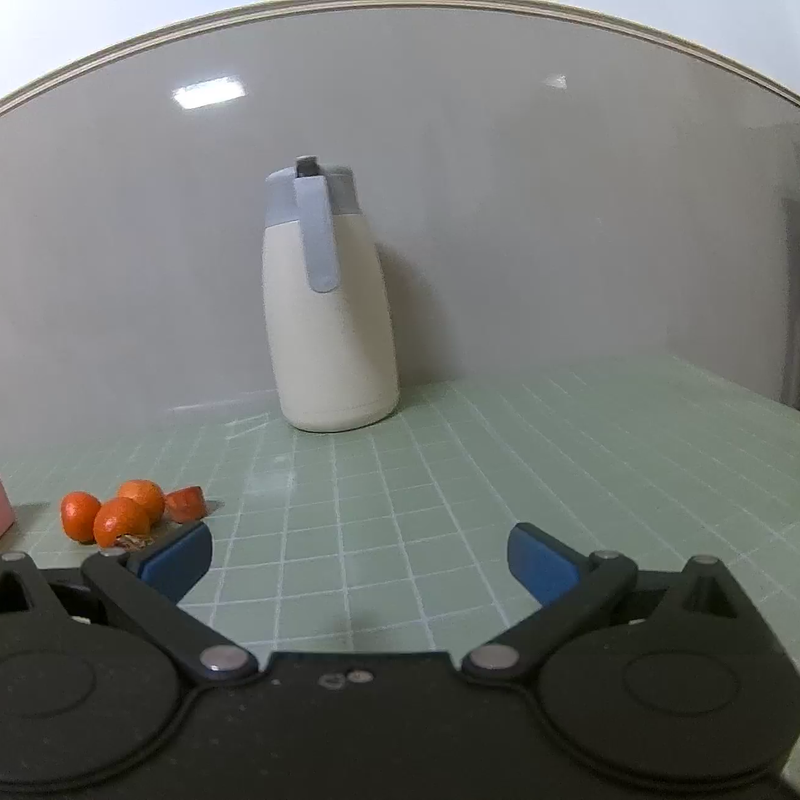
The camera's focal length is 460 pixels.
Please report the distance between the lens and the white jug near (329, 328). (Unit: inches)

About 16.4 inches

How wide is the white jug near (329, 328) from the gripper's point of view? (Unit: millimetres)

About 120 millimetres

